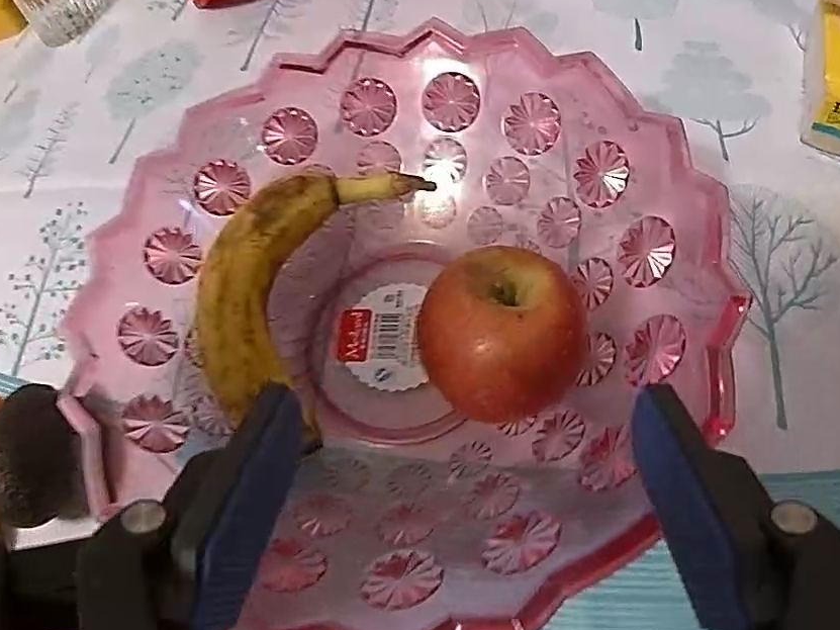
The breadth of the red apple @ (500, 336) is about 2.5 inches.
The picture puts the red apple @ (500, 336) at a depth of 8.2 inches.
